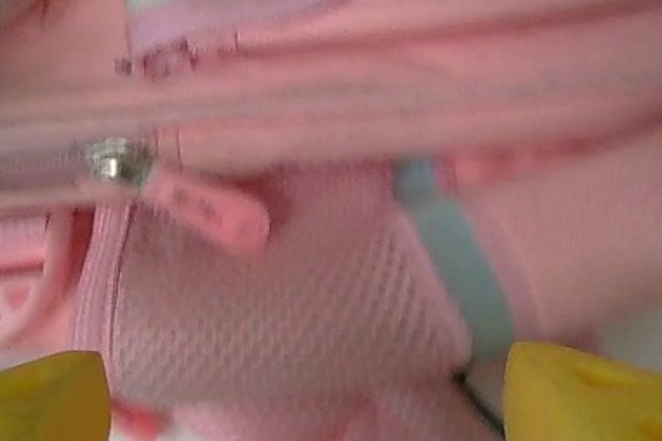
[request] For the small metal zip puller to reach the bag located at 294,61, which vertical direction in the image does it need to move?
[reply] up
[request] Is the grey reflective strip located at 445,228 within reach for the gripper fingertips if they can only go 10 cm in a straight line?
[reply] yes
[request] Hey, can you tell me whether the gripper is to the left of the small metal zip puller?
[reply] no
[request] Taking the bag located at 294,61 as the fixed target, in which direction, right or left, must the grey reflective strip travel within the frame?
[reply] left
